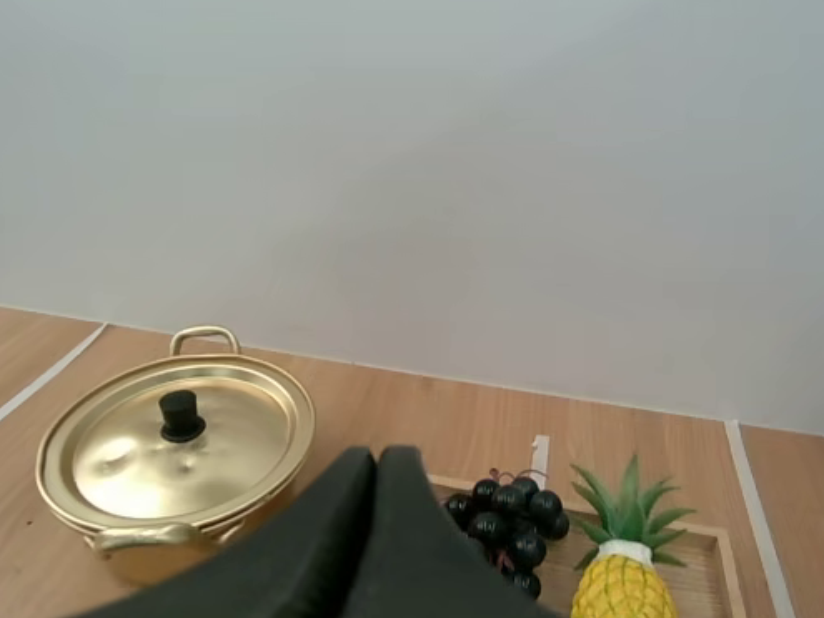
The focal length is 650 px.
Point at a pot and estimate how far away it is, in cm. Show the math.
Pixel: (175, 453)
Opposite edges: (75, 529), (284, 372)
Span in the image = sqrt((284 - 75)**2 + (529 - 372)**2) = 261 px
Actual span ~ 16.7 cm
Distance = focal length * actual span / span in the image = 650 * 16.7 / 261 = 41.6 cm
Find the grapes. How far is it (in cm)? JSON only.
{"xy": [511, 517], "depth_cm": 39.7}
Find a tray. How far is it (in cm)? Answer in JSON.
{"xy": [736, 597], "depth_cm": 39.3}
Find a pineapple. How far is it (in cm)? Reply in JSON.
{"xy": [628, 603], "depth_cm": 33.8}
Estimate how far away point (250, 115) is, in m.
0.518
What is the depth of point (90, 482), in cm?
38.9
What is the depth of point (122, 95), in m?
0.530
